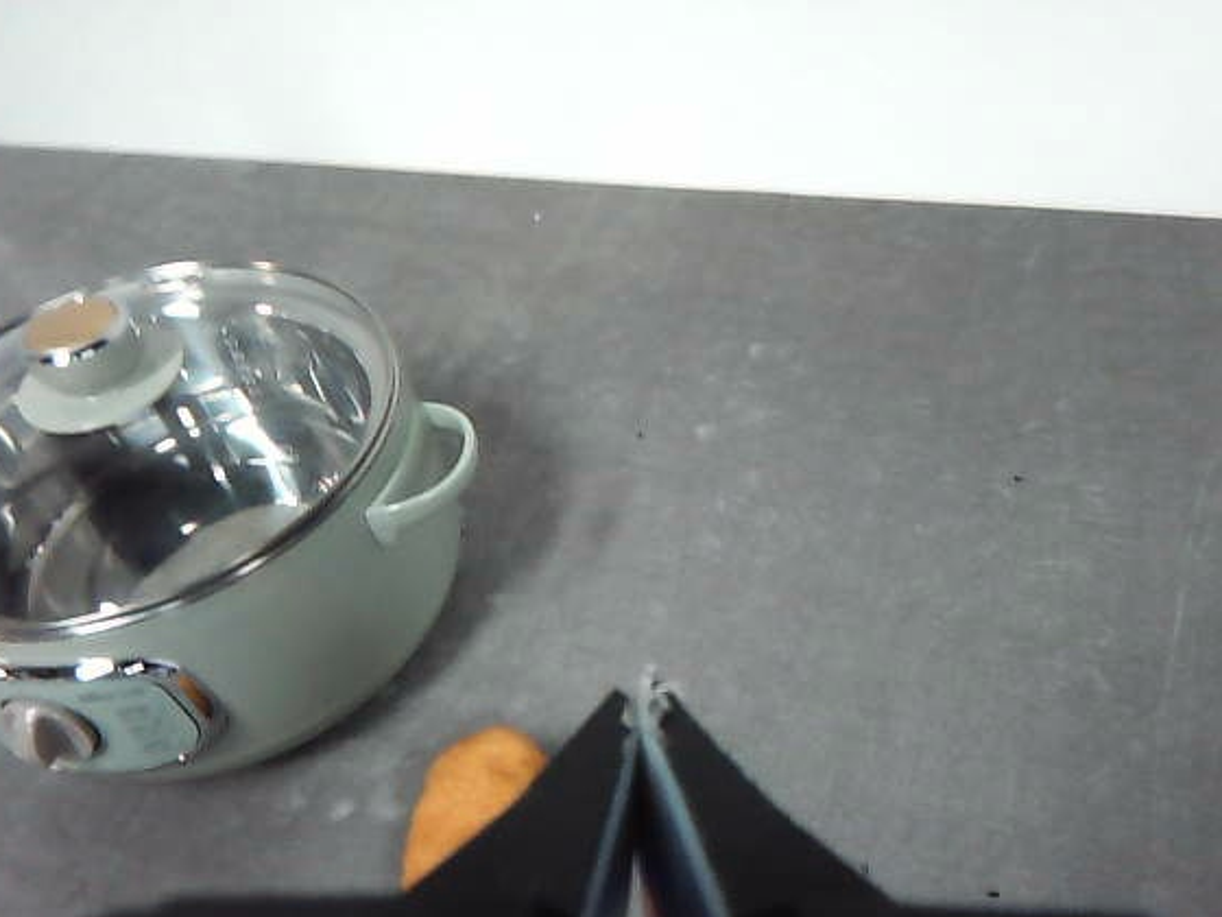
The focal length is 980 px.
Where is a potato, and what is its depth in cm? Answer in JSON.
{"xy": [470, 800], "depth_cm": 40.1}
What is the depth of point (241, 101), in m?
0.84
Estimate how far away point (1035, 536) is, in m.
0.53
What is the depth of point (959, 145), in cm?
71.2
